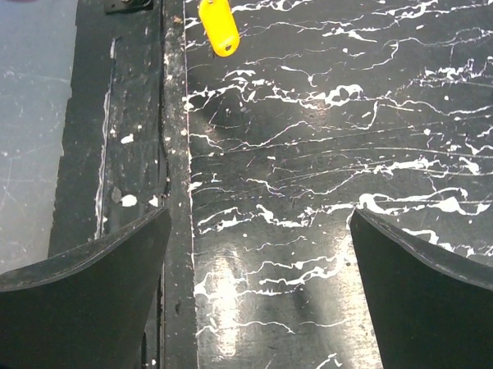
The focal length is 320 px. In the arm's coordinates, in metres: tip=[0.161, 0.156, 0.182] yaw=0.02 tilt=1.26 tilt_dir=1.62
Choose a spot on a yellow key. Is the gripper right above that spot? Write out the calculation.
Yellow key: pixel (216, 15)
Spot straight below the gripper: (278, 265)
Error right in the picture ≈ -0.032 m
Error up in the picture ≈ 0.149 m
Picture right, in the arm's axes = (cos(yaw), sin(yaw)) = (cos(0.02), sin(0.02)) = (1.000, 0.020)
Picture up, in the arm's axes = (-sin(yaw), cos(yaw)) = (-0.020, 1.000)
Move = error right × picture right + error up × picture up = -0.032 × (1.000, 0.020) + 0.149 × (-0.020, 1.000) = (-0.035, 0.148) m
Goal = tip + move = (0.161, 0.156) + (-0.035, 0.148) = (0.126, 0.304) m
Distance to move = √((-0.035)² + 0.148²) = 0.152 m
Lined up (within 0.02 m)? 0.152 ≥ 0.02, so no
